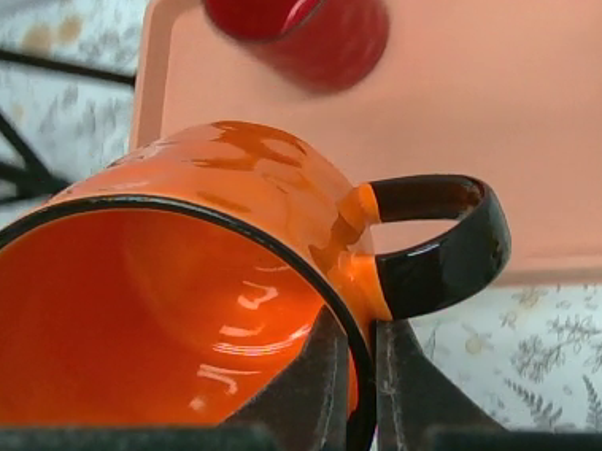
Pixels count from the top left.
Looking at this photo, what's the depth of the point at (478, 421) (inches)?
3.0 inches.
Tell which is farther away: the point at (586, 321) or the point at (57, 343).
The point at (586, 321).
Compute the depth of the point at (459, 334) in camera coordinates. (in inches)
14.1 inches.
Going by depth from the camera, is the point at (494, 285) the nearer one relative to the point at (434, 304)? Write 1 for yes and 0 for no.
0
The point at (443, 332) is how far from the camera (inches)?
14.3 inches.
